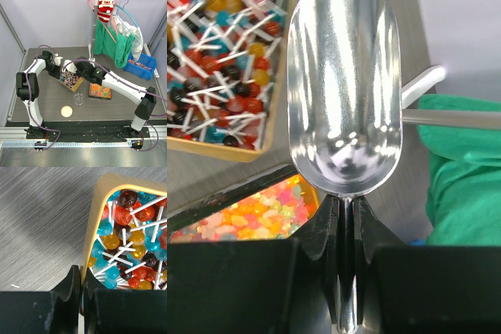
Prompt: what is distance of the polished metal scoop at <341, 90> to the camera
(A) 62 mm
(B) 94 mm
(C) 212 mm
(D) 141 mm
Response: D

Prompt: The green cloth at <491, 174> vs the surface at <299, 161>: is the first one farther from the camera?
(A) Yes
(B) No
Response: A

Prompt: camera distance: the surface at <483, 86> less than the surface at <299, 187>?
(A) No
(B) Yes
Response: A

